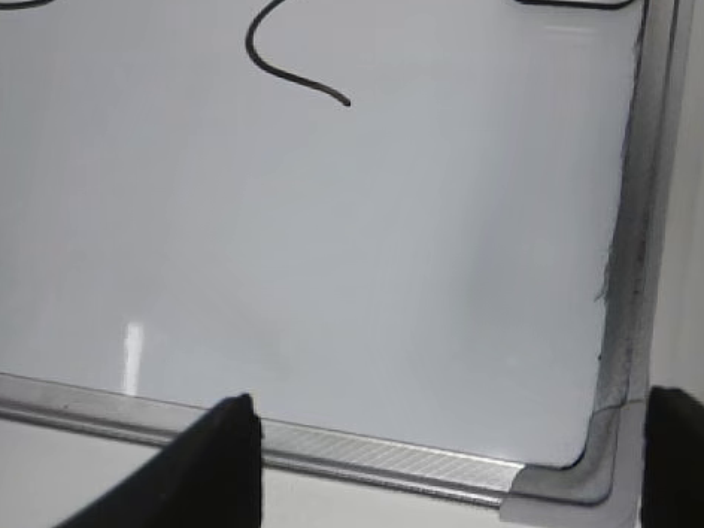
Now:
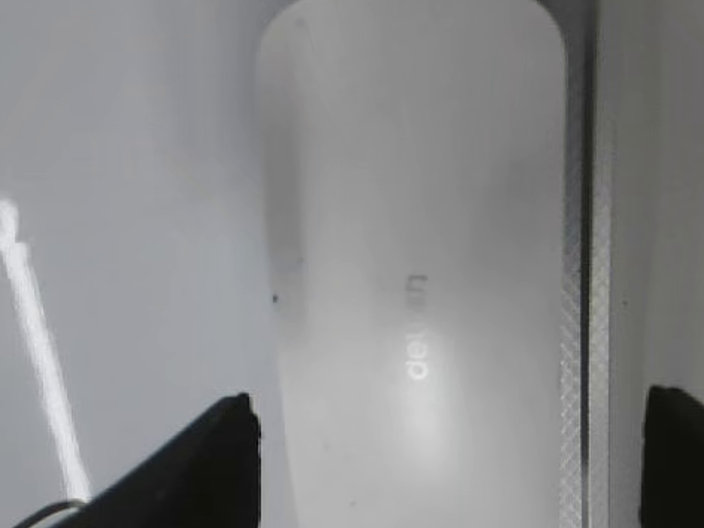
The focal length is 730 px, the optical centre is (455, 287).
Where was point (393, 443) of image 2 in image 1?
out of view
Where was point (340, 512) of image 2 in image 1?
out of view
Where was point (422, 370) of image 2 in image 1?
out of view
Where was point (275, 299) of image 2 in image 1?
out of view
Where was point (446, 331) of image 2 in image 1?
out of view
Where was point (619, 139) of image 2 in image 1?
out of view
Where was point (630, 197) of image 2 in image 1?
out of view
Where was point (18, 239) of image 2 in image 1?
out of view
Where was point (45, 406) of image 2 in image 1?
out of view
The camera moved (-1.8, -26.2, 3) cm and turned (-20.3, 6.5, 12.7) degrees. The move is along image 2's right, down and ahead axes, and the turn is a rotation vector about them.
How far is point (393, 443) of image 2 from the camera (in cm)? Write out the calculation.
In image 1: out of view, so can't triangulate
Estimated depth ≈ 16.2 cm
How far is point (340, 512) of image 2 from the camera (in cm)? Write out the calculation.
In image 1: out of view, so can't triangulate
Estimated depth ≈ 16.9 cm
